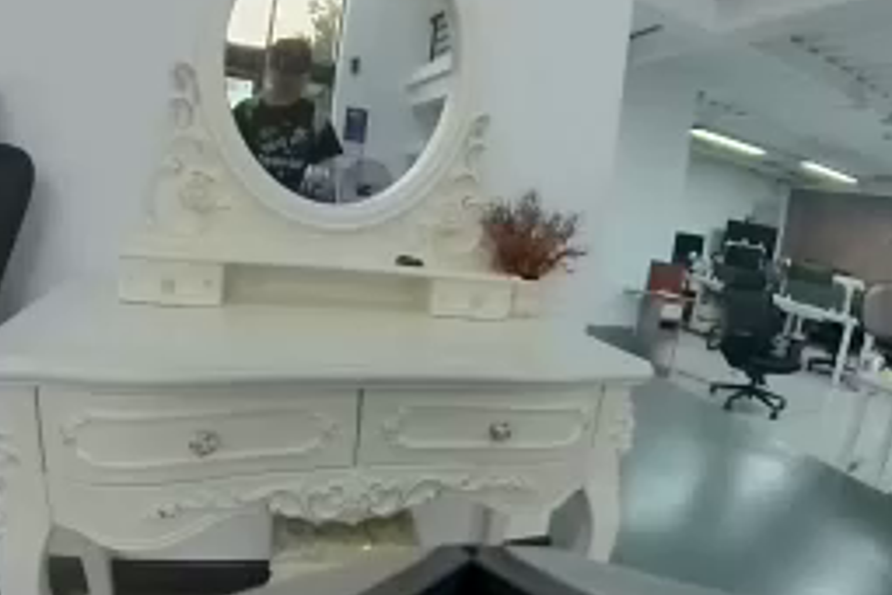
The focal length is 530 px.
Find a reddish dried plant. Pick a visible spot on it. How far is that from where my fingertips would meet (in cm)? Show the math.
Where the fingertips would meet: at (495, 527), depth ~ 11.0 cm
Reddish dried plant: at (529, 239), depth ~ 108.8 cm
Forward = object depth - fingertip depth = 108.8 - 11.0 = 97.8 cm
Right of the fingertips ~ 13.8 cm
Down from the fingertips ~ -14.7 cm
Straight-line distance = sqrt(forward**2 + right**2 + down**2) = sqrt(97.8**2 + 13.8**2 + (-14.7)**2) = 99.9 cm
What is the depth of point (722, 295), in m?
4.457
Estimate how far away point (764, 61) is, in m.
3.372
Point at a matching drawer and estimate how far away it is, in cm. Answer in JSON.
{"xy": [404, 425], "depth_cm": 70.3}
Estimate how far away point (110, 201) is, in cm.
89.7
